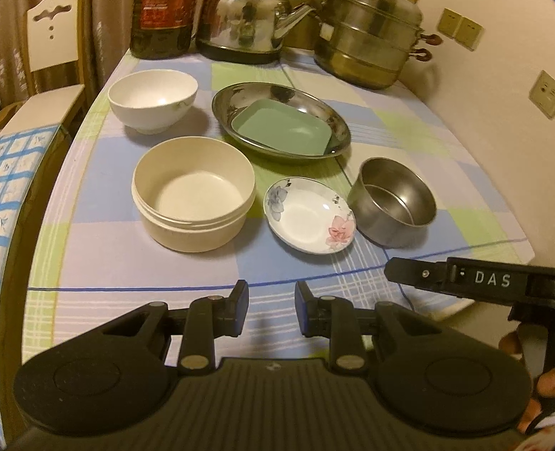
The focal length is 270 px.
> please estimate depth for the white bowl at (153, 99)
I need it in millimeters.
330 millimeters
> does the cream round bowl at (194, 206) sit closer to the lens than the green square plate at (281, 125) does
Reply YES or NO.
YES
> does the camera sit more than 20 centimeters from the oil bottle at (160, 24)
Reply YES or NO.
YES
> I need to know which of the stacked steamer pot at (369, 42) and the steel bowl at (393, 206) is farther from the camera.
The stacked steamer pot
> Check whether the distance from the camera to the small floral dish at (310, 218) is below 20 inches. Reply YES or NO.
YES
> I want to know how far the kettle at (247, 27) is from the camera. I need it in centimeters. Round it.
48 centimeters
